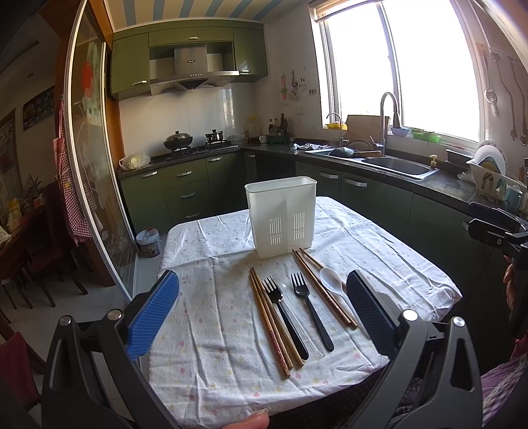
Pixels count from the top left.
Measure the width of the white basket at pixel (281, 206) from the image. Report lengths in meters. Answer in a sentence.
The real-world width of the white basket at pixel (281, 206) is close to 0.139 m.
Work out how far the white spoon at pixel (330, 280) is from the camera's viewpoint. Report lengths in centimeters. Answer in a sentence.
From the lens, the white spoon at pixel (330, 280) is about 35.7 cm away.
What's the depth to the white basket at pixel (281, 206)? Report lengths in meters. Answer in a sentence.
The camera sees the white basket at pixel (281, 206) at a depth of 0.405 m.
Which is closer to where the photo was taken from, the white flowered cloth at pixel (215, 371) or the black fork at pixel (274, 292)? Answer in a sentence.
Out of the white flowered cloth at pixel (215, 371) and the black fork at pixel (274, 292), closest to the camera is the white flowered cloth.
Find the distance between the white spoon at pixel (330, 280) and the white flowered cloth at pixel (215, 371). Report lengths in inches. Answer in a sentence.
The direct distance between the white spoon at pixel (330, 280) and the white flowered cloth at pixel (215, 371) works out to 10.2 in.
